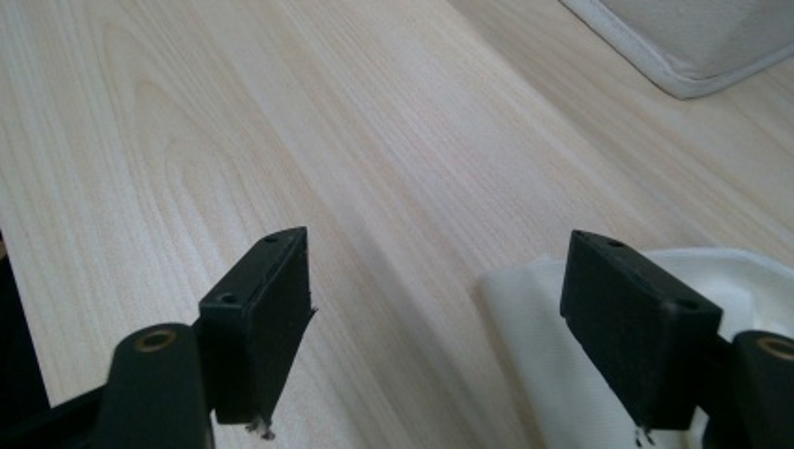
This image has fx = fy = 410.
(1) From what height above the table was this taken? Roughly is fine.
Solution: It's 13 cm up.
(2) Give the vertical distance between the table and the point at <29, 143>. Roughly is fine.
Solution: It's 0 cm up.
